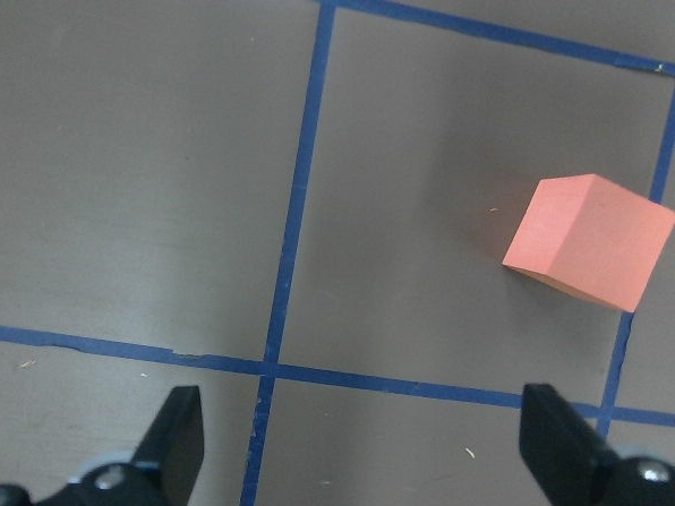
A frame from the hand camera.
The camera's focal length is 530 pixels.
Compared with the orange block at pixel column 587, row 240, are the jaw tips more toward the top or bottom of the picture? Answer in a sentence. The jaw tips are nearer the bottom of the picture than the orange block at pixel column 587, row 240.
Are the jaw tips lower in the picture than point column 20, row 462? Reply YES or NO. NO.
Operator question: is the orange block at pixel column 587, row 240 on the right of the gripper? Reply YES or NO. YES
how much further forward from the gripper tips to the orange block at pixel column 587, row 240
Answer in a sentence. The forward offset of the orange block at pixel column 587, row 240 from the gripper's fingertips along the gripper's pointing direction is 14.9 cm.
